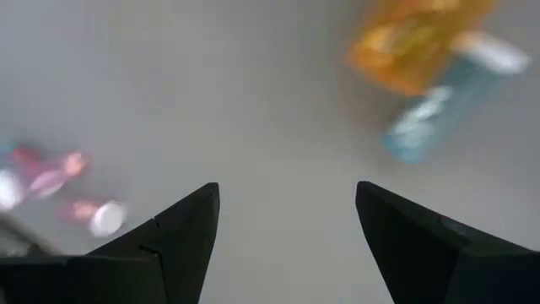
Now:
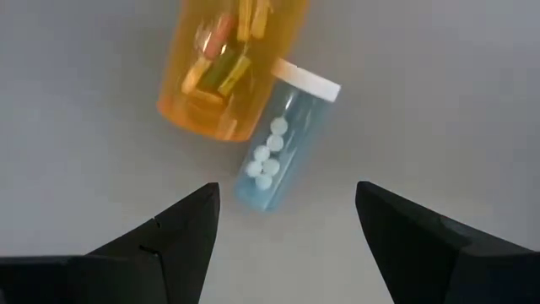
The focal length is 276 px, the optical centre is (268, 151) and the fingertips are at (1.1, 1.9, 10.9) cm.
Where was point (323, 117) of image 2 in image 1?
[490, 91]
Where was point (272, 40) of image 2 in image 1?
[461, 15]
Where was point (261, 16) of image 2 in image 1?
out of view
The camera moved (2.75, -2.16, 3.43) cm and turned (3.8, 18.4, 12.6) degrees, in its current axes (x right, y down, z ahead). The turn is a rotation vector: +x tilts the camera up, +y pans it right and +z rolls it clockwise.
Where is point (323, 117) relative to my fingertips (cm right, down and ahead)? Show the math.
Same point in image 1: (490, 91)
Lens distortion: small
Corrected for the turn = (490, 91) rotated by (-3.8, -18.4, -12.6) degrees = (357, 88)
Disparity in x = 357 − 323 = 34 px
Pixels from centre = 357 − 268 = 89 px
Depth = (focal length × move right − pixels from centre × move ahead) / disparity = (276 × 2.75 − 89 × 3.43) / 34 = (759 − 305.27) / 34 = 453.73 / 34 = 13.3 cm
Right of the camera = (x − centre x) × depth / focal length = (323 − 268) × 13.3 / 276 = 2.7 cm
Down from the camera = (y − centre y) × depth / focal length = (117 − 151) × 13.3 / 276 = -1.6 cm
Offset = (right, down, depth) − fingertips = (2.7, -1.6, 13.3) − (1.1, 1.9, 10.9) = (1.6, -3.5, 2.4) cm
Between the fingers? no
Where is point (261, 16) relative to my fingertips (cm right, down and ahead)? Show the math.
Same point in image 1: out of view, so can't triangulate
Estimated depth ≈ 10.0 cm
Right of the camera = (x − centre x) × depth / focal length = (261 − 268) × 10.0 / 276 = -0.3 cm
Down from the camera = (y − centre y) × depth / focal length = (16 − 151) × 10.0 / 276 = -4.9 cm
Offset = (right, down, depth) − fingertips = (-0.3, -4.9, 10.0) − (1.1, 1.9, 10.9) = (-1.4, -6.8, -0.9) cm
Between the fingers? no
